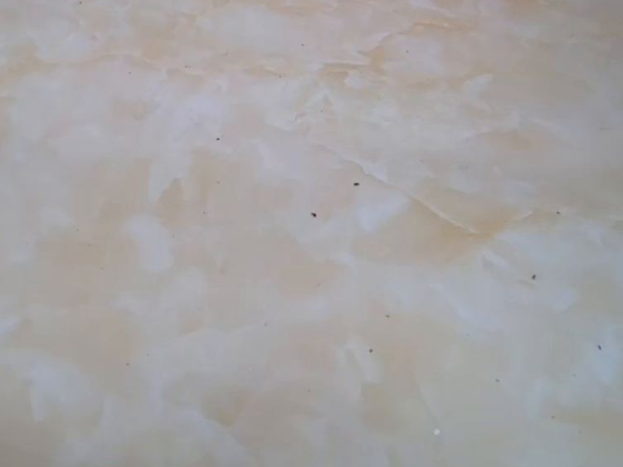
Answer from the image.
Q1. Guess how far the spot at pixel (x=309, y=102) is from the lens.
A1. 25.6 cm.

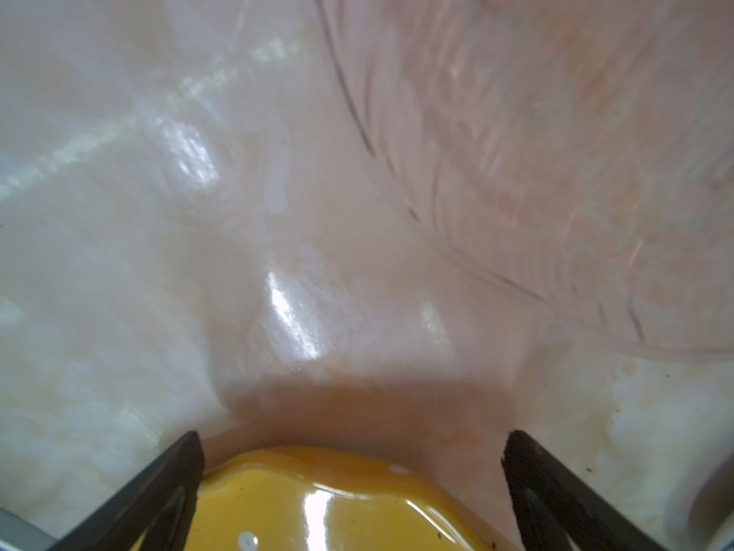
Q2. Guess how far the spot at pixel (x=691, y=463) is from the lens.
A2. 13.0 cm.

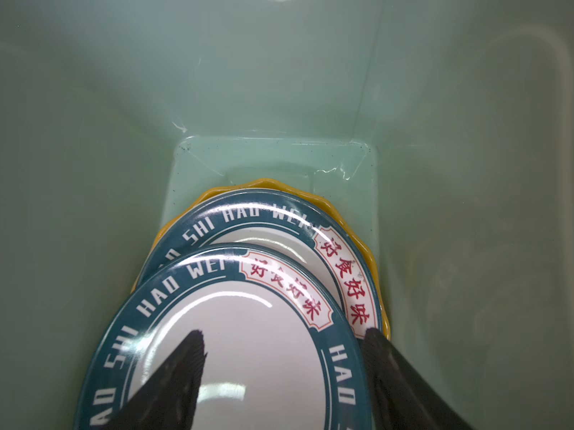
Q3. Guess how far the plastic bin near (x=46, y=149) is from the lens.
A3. 13.2 cm.

